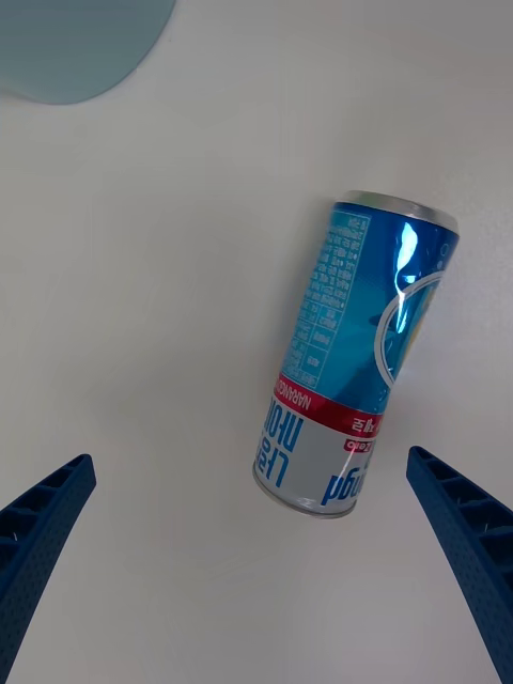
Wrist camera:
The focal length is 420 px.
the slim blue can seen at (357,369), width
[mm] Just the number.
45

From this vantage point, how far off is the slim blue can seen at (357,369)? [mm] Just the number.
163

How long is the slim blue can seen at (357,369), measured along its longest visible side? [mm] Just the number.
130

